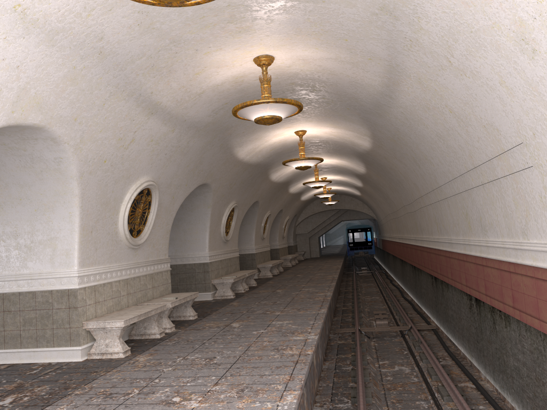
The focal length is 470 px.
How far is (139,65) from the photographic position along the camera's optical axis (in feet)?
18.7

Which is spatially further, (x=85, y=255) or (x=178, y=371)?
(x=85, y=255)

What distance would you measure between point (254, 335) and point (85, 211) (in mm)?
3088

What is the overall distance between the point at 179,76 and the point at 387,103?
10.7ft

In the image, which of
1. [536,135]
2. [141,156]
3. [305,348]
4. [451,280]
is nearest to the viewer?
[536,135]

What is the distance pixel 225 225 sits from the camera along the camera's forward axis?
44.4 ft

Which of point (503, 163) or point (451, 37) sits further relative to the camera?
point (503, 163)

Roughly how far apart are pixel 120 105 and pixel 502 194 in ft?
15.8

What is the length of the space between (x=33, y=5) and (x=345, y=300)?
605 inches

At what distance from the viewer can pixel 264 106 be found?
6.31m

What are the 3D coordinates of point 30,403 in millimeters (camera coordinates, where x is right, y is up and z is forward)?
(-2400, -1967, 4682)

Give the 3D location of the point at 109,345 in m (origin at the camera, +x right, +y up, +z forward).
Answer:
(-2.24, -1.92, 6.47)

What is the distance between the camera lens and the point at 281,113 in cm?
652

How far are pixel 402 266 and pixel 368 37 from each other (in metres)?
15.5

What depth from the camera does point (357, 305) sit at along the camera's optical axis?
15.7m

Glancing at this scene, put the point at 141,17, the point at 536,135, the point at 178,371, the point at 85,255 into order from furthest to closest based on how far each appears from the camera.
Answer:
the point at 85,255 → the point at 178,371 → the point at 141,17 → the point at 536,135

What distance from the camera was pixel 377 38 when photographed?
17.6 ft

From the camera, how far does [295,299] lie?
1121 cm

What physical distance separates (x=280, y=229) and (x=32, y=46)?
20497 millimetres

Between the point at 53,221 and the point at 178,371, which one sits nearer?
the point at 178,371

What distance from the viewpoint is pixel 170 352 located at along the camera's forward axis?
6534 millimetres

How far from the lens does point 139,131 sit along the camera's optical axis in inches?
274

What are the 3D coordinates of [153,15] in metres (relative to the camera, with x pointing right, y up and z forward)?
(-1.26, 1.98, 4.94)
